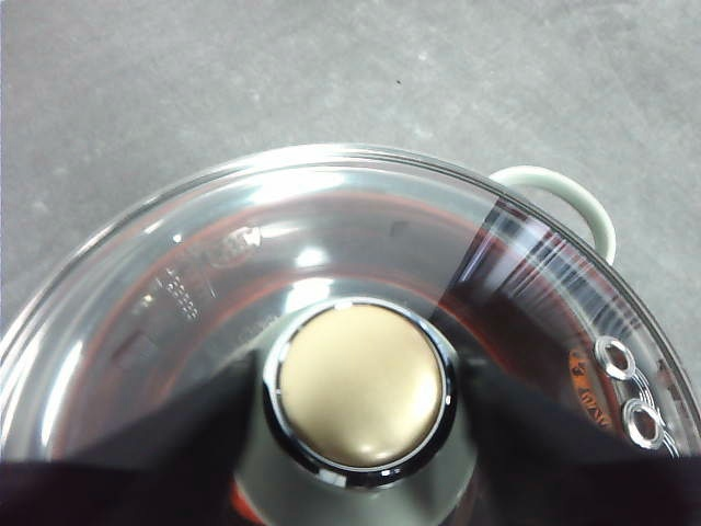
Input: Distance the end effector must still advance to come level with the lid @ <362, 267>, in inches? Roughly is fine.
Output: 4 inches along the approach axis.
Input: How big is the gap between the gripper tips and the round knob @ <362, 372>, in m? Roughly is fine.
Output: About 0.01 meters straight-line.
